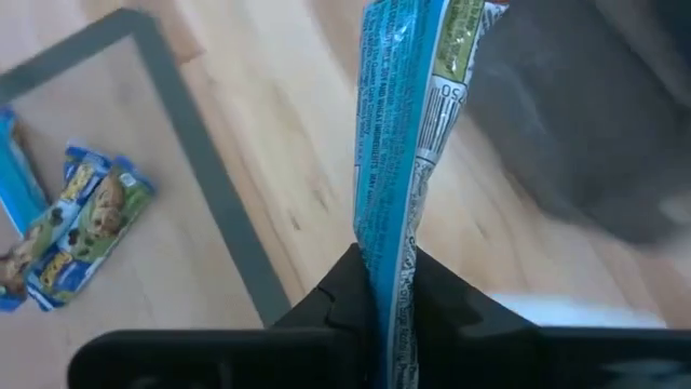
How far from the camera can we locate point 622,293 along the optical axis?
0.250m

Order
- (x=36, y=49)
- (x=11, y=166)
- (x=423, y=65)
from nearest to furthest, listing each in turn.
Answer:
1. (x=423, y=65)
2. (x=11, y=166)
3. (x=36, y=49)

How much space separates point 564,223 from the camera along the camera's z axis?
254 mm

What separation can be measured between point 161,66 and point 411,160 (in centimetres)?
28.5

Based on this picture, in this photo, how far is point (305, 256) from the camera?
272 mm

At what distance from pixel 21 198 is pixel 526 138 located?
38.7 cm

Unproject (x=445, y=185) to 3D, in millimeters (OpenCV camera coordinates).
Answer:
(74, -9, 264)

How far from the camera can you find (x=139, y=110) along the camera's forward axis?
0.945ft

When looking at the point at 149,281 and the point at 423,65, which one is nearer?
the point at 423,65

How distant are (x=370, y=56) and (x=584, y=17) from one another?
25.6 cm

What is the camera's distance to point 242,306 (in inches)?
10.82

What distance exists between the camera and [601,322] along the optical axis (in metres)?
0.250

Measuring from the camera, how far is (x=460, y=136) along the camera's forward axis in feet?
0.865

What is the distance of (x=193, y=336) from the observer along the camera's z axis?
35mm

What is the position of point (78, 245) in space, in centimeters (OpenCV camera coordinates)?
(-20.6, 3.7, 26.6)

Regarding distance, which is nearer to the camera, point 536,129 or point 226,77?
point 536,129

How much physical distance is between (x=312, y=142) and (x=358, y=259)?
19.4 centimetres
